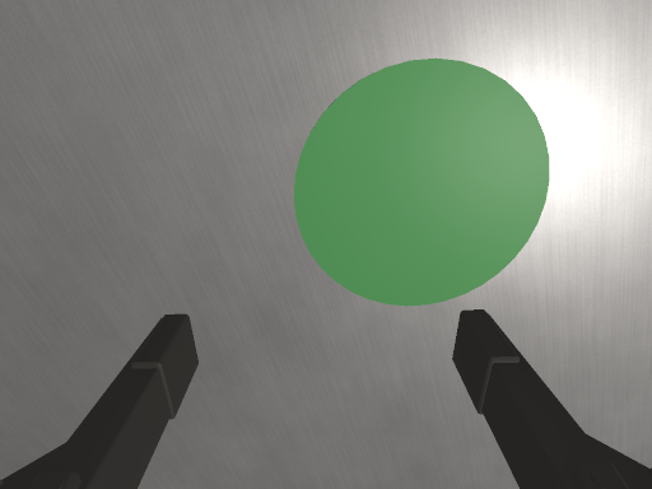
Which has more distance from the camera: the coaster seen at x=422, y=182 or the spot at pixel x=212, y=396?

For the spot at pixel x=212, y=396 versus the coaster seen at x=422, y=182, the deeper object is the spot at pixel x=212, y=396.

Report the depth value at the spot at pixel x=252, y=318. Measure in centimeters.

Measured from the camera, the spot at pixel x=252, y=318 is 16.2cm away.

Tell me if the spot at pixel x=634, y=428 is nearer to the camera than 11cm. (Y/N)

N

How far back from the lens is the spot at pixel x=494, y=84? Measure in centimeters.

The camera sees the spot at pixel x=494, y=84 at a depth of 11.8cm.

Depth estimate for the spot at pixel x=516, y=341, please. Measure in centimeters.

From where the picture was taken, the spot at pixel x=516, y=341 is about 16.4cm away.

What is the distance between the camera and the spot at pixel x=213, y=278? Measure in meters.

From the viewpoint of this photo, the spot at pixel x=213, y=278 is 0.154m away.

